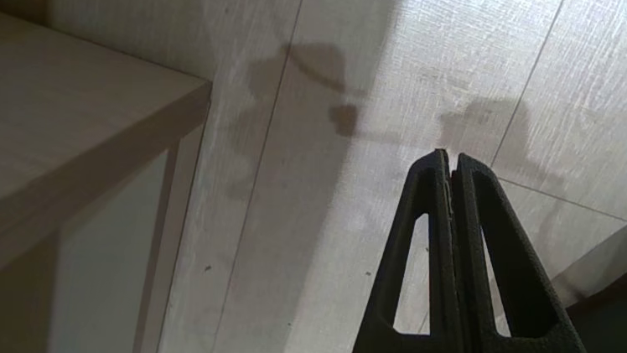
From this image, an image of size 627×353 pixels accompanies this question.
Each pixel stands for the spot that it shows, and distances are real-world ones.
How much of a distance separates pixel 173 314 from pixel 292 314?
115 mm

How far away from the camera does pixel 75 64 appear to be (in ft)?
1.291

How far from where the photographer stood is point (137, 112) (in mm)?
349

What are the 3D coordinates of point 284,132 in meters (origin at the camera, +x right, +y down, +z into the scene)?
(-0.022, -0.036, 0.466)

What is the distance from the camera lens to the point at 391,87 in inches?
17.23

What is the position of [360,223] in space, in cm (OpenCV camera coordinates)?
(4.3, 4.2, 48.5)

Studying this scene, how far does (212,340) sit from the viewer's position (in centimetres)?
56.2

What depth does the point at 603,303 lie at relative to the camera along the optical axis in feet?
1.463

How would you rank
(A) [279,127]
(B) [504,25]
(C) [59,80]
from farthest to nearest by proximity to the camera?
(A) [279,127] → (B) [504,25] → (C) [59,80]

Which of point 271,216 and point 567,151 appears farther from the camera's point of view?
point 271,216

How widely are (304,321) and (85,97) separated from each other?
0.958 feet

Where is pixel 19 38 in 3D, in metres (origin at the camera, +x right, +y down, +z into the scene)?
(-0.196, -0.093, 0.409)

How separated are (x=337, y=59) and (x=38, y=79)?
0.660ft

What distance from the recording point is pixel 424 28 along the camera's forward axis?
0.417 metres

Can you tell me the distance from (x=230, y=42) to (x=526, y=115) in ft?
0.795

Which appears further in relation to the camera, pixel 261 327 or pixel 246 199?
pixel 261 327

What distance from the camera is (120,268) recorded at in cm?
45.9

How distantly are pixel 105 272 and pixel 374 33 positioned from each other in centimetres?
28.5

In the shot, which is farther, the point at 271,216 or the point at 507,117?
the point at 271,216

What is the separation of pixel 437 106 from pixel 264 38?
0.479ft

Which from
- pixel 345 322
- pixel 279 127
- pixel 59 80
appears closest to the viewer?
pixel 59 80

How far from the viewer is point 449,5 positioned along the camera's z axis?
407 millimetres

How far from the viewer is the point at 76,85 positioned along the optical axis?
1.183 ft
